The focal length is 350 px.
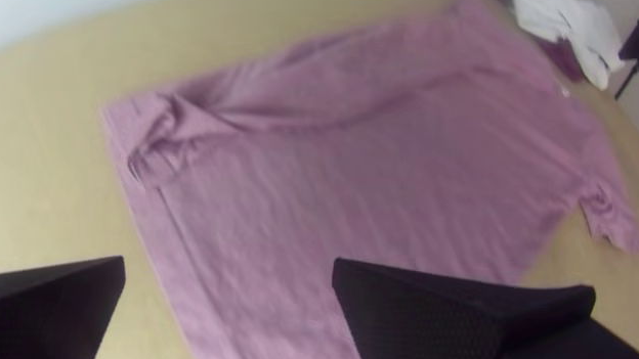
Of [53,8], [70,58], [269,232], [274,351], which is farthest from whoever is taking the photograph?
[53,8]

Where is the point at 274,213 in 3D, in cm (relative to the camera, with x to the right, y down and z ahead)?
(-2.9, 2.2, 23.2)

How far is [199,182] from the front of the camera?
23.1 cm

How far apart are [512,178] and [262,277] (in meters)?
0.256

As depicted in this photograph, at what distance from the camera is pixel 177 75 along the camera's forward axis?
290 millimetres

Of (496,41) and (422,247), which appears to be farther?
(496,41)

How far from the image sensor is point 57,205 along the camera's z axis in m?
0.194

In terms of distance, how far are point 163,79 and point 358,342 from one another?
0.278 m

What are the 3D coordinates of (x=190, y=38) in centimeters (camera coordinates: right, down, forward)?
(-12.7, -14.8, 32.8)

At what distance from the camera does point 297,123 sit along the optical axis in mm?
282

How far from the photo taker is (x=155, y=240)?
200mm

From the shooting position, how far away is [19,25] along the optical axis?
329 mm

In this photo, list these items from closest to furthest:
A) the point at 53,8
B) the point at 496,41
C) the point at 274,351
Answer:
the point at 274,351
the point at 53,8
the point at 496,41

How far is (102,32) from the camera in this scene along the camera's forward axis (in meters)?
0.313

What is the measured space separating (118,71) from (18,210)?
0.534 ft

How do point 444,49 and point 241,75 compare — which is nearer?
point 241,75

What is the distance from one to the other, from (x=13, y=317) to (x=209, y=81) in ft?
0.916

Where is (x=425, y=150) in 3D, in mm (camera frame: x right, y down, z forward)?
(94, -24, 299)

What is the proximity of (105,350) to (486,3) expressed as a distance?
31.35 inches

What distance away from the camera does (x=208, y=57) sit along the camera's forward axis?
12.34 inches

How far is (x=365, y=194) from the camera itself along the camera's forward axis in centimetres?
25.7

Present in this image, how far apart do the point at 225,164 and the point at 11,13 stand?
1.363 feet

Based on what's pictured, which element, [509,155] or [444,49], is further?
[444,49]
